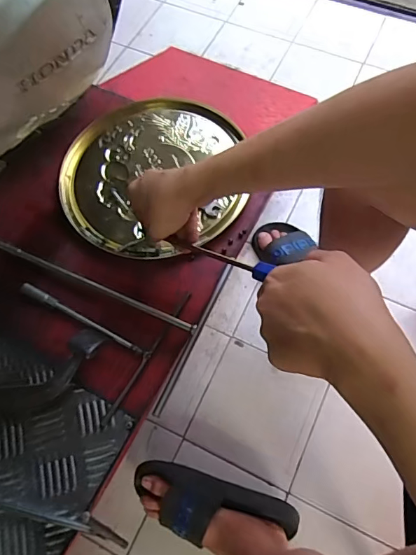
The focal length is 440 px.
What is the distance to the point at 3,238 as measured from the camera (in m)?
0.593

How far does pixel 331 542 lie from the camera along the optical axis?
2.320 ft

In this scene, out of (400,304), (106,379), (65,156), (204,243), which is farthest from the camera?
(400,304)

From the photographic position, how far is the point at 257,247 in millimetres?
908

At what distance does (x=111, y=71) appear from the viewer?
115.7cm

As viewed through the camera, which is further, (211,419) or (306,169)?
(211,419)

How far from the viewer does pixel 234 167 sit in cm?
38.7

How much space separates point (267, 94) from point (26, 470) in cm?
91.2

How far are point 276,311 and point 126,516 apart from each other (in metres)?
0.595

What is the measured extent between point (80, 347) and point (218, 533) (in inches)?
14.52

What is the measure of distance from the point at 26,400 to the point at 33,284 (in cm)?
14.2

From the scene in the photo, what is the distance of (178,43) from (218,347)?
852mm

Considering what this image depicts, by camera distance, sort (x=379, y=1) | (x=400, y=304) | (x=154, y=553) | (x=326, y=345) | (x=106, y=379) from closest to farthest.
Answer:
1. (x=326, y=345)
2. (x=106, y=379)
3. (x=154, y=553)
4. (x=400, y=304)
5. (x=379, y=1)

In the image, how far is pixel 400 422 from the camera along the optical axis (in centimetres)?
23.3

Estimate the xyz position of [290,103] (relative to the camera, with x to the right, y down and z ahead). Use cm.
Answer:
(19.8, -41.8, 102.2)

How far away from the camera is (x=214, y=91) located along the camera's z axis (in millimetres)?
1024

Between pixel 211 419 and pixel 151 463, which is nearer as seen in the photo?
pixel 151 463

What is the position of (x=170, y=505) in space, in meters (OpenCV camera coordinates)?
(-0.055, 0.341, 0.682)

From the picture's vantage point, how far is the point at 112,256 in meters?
0.567

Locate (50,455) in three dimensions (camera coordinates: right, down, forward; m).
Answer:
(-0.166, 0.188, 0.488)

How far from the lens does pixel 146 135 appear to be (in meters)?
0.642

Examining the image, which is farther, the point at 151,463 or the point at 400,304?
the point at 400,304

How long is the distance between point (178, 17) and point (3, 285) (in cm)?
98.8
